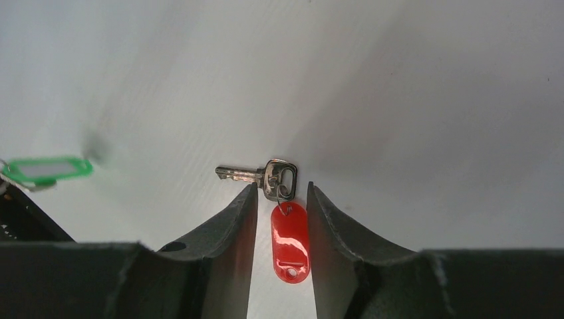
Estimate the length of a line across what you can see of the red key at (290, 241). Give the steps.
True size ≈ 4.8 cm
Endpoints: (288, 202), (293, 283)
Size in the image = √((293 - 288)² + (283 - 202)²) = 81 px
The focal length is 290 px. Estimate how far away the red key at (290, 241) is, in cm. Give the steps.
Depth = focal length · true size / size in the image = 290 · 4.8 / 81 = 17.2 cm
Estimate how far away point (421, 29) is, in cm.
14.7
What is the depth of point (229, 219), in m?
0.098
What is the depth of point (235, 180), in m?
0.181
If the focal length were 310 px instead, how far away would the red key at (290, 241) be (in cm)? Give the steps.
Depth = focal length · true size / size in the image = 310 · 4.8 / 81 = 18.4 cm
